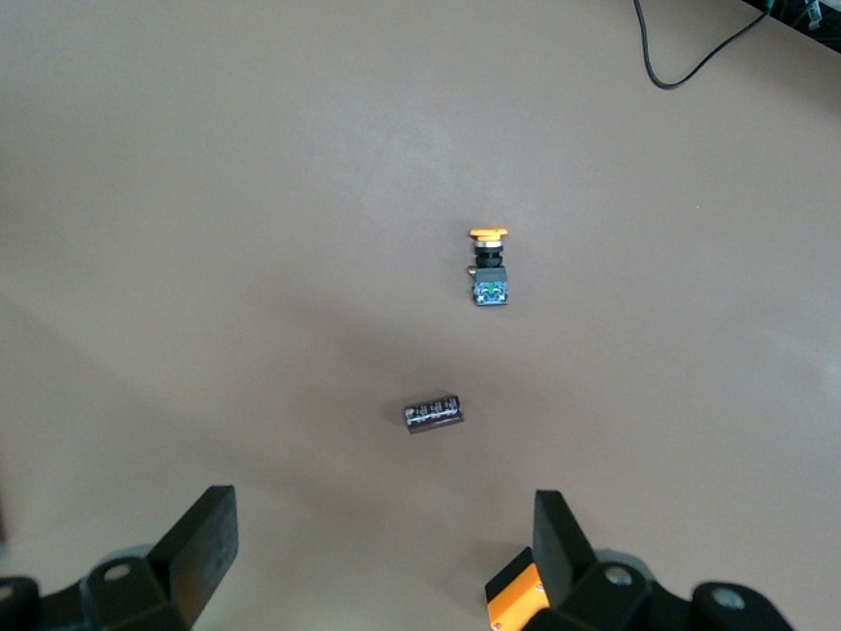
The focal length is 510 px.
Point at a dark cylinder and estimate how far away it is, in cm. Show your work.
Pixel: (434, 413)
Endpoints: (405, 420), (460, 407)
Apparent size = sqrt((460 - 405)^2 + (420 - 407)^2) = 57 px
Physical size: about 6.2 cm
Depth = focal length * physical size / apparent size = 510 * 6.2 / 57 = 55.5 cm
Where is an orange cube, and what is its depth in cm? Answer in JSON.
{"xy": [518, 598], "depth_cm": 54.0}
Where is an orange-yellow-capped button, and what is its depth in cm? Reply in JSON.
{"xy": [489, 271], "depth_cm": 52.5}
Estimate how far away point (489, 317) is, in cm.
56.2
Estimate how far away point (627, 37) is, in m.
0.515
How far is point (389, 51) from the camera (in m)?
0.520
